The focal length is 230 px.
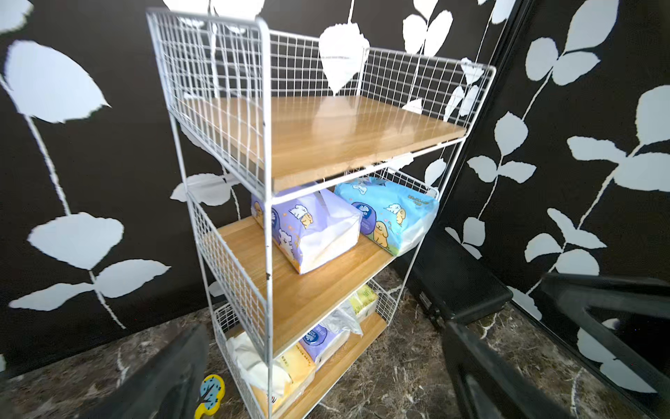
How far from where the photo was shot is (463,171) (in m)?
0.764

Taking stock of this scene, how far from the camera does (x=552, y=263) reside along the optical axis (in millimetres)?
605

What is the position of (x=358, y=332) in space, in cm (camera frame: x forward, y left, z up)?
(42.6, -5.4, -21.9)

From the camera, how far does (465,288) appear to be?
21.94 inches

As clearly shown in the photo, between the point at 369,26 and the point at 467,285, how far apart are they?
1.852 ft

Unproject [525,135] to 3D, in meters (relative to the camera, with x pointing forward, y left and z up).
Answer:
(0.610, -0.511, 0.165)

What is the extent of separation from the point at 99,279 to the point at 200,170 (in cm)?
24.5

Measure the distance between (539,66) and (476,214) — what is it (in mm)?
390

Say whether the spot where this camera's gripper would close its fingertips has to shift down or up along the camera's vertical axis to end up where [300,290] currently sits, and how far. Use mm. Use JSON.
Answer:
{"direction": "down", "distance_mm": 44}

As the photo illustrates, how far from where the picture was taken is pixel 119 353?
0.415 metres

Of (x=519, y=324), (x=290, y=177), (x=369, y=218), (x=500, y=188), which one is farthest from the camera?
(x=500, y=188)

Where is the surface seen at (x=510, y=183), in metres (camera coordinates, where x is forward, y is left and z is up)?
(0.658, -0.508, 0.053)

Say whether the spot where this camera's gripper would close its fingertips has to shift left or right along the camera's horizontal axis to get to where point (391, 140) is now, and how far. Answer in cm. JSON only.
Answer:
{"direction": "right", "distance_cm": 5.9}

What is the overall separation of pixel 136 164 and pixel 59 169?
0.079m

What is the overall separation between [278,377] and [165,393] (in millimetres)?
337

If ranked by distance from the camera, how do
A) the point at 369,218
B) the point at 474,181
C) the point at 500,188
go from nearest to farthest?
the point at 369,218 → the point at 500,188 → the point at 474,181

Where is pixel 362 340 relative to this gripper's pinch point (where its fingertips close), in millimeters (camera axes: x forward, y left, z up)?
(384, -68, -211)

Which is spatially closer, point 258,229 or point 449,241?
point 258,229

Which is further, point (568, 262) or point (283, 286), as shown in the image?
point (568, 262)

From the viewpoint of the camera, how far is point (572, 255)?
0.569 m

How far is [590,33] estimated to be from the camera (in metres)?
0.486

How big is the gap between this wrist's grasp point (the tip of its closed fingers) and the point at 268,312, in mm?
98

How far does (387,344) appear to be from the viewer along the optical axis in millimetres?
493

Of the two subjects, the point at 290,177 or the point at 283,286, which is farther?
the point at 283,286

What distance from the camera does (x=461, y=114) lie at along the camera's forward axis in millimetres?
678

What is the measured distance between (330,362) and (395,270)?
30.6cm

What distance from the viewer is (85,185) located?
0.325 metres
